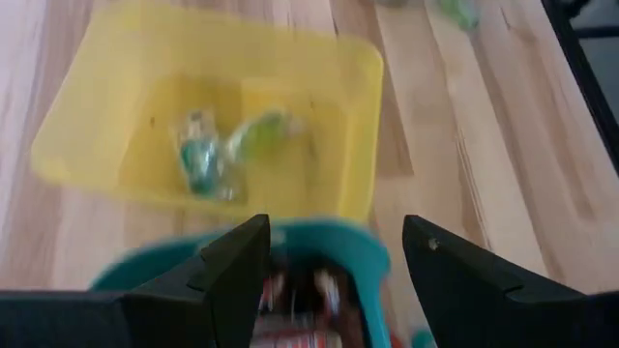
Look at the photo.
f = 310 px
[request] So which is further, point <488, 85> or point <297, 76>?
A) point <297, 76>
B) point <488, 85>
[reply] B)
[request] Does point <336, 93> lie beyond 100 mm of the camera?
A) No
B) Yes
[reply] B)
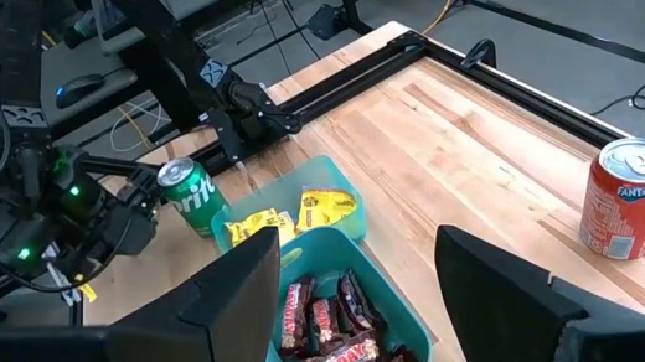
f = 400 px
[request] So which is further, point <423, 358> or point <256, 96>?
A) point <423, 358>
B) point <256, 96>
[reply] B)
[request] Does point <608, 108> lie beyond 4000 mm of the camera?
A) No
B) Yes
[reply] A)
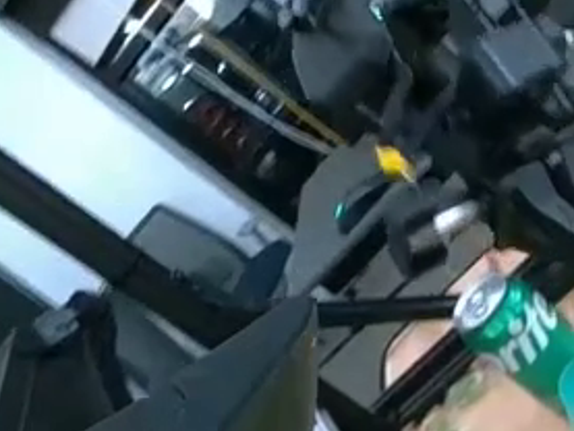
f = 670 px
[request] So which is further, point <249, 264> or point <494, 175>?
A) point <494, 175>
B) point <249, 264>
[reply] B)
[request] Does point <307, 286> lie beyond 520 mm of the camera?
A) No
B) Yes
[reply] B)
